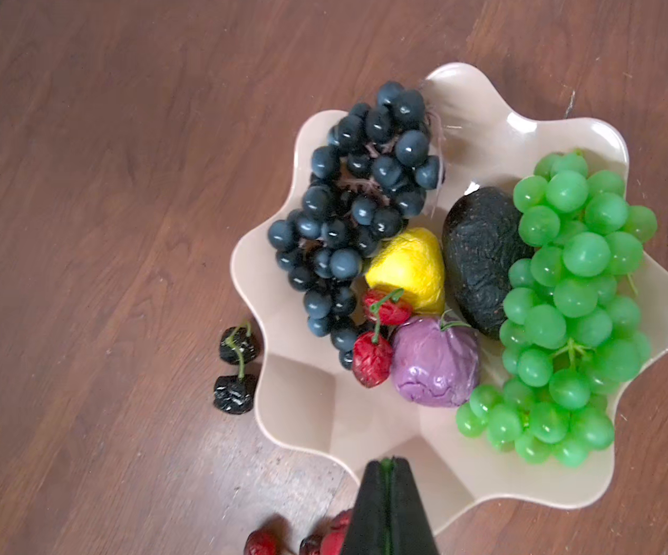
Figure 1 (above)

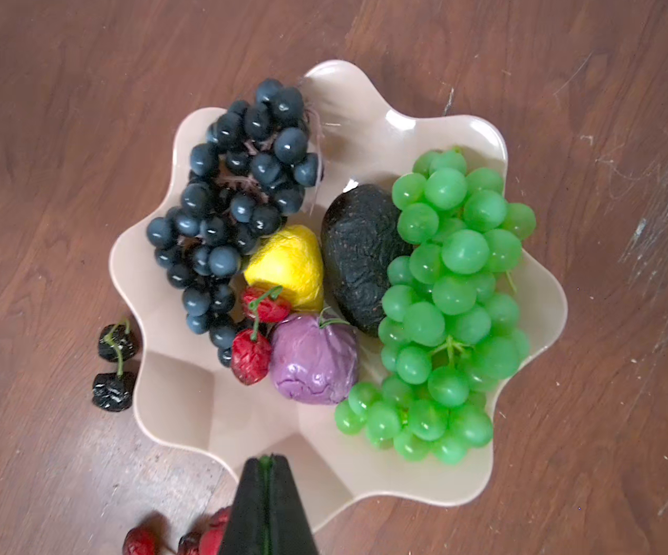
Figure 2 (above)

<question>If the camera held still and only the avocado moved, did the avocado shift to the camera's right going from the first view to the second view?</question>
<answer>no</answer>
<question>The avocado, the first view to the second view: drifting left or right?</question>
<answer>left</answer>
